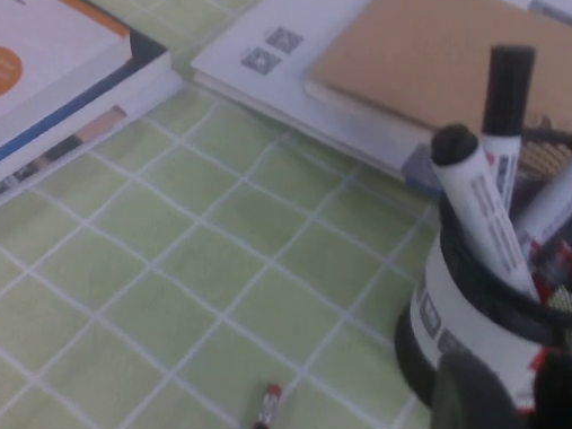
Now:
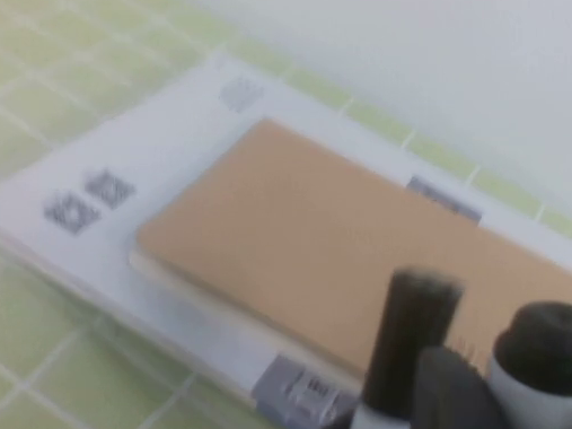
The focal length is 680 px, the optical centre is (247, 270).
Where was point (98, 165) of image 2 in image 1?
[274, 24]
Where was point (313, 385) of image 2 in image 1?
hidden
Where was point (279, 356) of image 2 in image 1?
[419, 144]
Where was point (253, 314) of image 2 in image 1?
[399, 116]
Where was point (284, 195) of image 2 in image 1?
[421, 28]
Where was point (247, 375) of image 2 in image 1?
[397, 159]
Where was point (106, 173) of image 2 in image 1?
[280, 29]
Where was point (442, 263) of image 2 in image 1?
[556, 67]
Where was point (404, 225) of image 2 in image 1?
[523, 40]
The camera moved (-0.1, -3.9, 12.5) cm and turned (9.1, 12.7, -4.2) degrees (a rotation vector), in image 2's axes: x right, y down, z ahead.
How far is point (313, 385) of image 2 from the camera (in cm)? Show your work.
In image 1: hidden, so can't triangulate
Depth: about 27.3 cm
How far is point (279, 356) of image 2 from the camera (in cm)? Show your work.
In image 1: (419, 144)
Lens distortion: small
Corrected for the turn = (419, 144) rotated by (-9.1, -12.7, 4.2) degrees = (268, 263)
Parallax in y = 263 - 356 = -93 px
Pixels from centre = 263 - 270 = -7 px
Depth = (focal length * move down - pixels from centre * move ahead) / parallax = (680 * (-3.9) - (-7) * 12.5) / (-93) = (-2652 - (-87.5)) / (-93) = -2564.5 / (-93) = 27.6 cm
